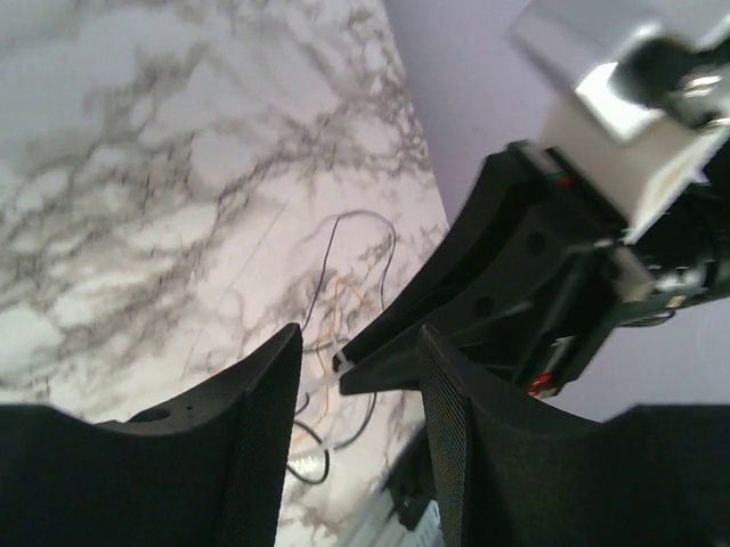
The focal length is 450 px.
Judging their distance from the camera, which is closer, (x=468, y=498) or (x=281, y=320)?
(x=468, y=498)

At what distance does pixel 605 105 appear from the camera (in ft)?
0.406

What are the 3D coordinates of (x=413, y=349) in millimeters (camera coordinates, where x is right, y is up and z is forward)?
(21, -32, 194)

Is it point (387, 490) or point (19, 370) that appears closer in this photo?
point (19, 370)

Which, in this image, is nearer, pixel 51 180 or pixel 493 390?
pixel 493 390

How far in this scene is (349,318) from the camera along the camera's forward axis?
455 mm

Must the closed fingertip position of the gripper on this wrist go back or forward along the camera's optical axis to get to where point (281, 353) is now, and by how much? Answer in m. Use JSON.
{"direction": "back", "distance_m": 0.037}

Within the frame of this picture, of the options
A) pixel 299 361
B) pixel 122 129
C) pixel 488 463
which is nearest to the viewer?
pixel 488 463

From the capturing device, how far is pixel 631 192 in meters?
0.143

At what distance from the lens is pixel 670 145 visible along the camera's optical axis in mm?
132

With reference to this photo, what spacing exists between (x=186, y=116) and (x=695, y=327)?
72.4cm

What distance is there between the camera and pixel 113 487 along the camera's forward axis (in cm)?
4.4

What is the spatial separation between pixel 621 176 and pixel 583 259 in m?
0.030

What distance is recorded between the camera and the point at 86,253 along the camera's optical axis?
0.261 m

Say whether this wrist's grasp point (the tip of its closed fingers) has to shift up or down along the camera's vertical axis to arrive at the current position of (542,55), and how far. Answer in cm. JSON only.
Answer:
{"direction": "up", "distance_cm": 8.1}

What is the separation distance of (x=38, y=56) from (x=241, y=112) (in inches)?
5.87

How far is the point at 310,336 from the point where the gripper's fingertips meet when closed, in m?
0.262

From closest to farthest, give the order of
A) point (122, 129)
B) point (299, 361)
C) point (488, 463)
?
point (488, 463) → point (299, 361) → point (122, 129)

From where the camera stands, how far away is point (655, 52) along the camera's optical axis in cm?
11.3

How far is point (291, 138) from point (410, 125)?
0.267 metres

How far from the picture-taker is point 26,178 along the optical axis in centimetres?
24.2

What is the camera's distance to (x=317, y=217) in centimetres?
44.0

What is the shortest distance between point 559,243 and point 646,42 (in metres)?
0.059

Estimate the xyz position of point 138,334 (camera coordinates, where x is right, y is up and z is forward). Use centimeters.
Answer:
(-14.2, -3.7, 27.9)

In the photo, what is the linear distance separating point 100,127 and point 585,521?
324 millimetres

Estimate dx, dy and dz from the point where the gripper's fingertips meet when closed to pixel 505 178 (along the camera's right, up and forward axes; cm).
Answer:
(5.8, 5.3, 1.4)

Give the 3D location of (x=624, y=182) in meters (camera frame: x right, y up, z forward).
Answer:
(0.085, 0.030, 0.145)
